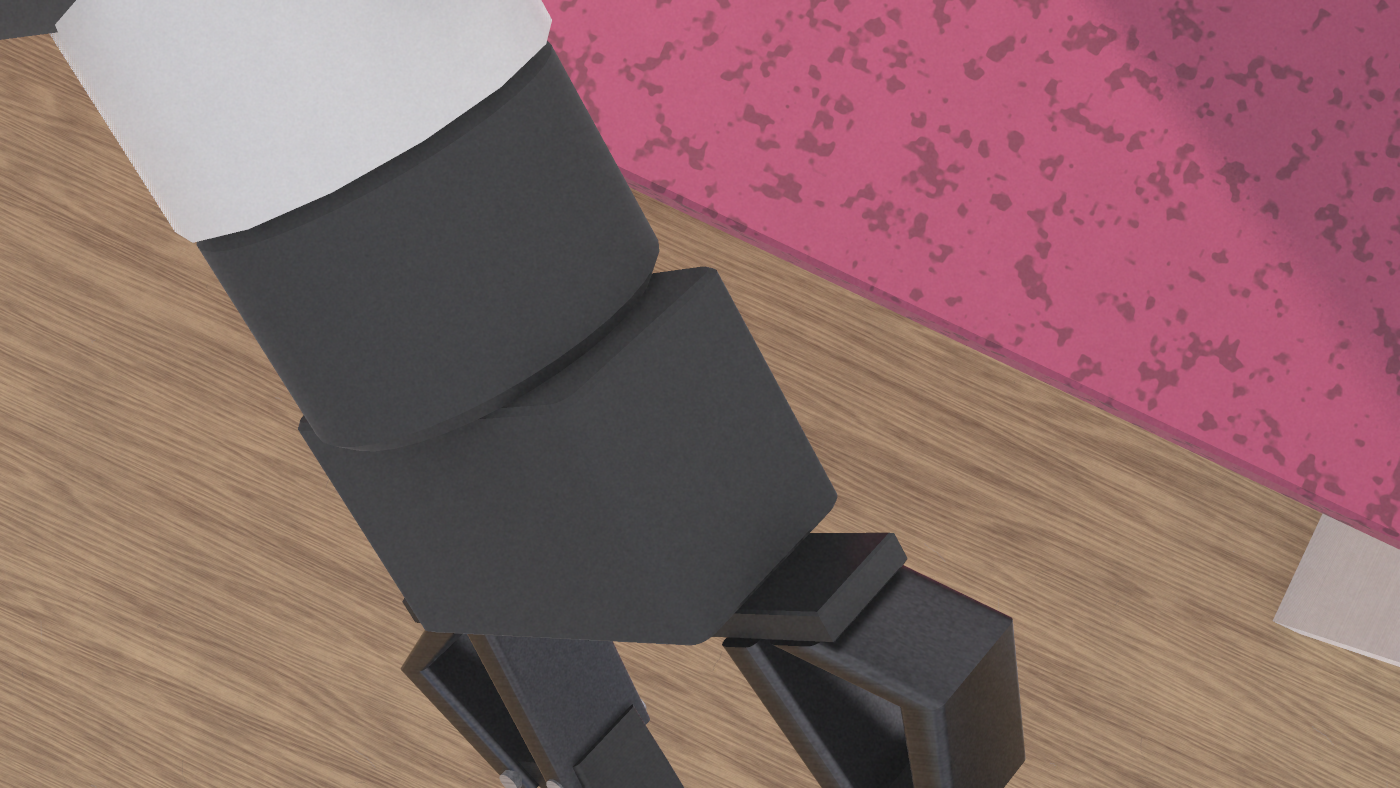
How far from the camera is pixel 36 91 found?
1535mm

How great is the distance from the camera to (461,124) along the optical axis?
0.338 meters

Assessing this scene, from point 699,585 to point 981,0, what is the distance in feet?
1.225

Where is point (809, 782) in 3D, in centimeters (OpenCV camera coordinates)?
(7.4, 26.1, 152.6)

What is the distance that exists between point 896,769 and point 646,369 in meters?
0.082

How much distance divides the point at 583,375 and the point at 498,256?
0.022 meters

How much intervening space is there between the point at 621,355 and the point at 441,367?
27 millimetres

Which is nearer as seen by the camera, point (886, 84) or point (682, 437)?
point (682, 437)

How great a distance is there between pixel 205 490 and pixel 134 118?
1.223m

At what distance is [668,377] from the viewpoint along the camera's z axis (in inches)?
13.82

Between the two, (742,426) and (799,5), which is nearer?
(742,426)

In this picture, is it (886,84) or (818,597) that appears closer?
(818,597)

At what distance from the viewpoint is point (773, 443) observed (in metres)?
0.365

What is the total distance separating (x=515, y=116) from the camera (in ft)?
1.124

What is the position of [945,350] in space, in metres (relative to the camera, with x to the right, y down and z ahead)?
(0.166, -0.029, 1.532)

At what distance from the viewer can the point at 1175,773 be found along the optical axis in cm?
152.7

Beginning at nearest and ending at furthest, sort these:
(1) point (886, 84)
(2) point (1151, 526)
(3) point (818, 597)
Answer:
(3) point (818, 597) → (1) point (886, 84) → (2) point (1151, 526)

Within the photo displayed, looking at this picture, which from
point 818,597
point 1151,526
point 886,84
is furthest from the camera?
point 1151,526

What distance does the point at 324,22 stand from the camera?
0.324 m

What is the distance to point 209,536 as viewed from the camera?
1529mm

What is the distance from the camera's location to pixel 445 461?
368mm

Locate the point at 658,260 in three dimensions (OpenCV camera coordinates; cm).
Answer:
(-2.8, -9.0, 153.3)

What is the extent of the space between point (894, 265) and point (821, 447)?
0.850 meters
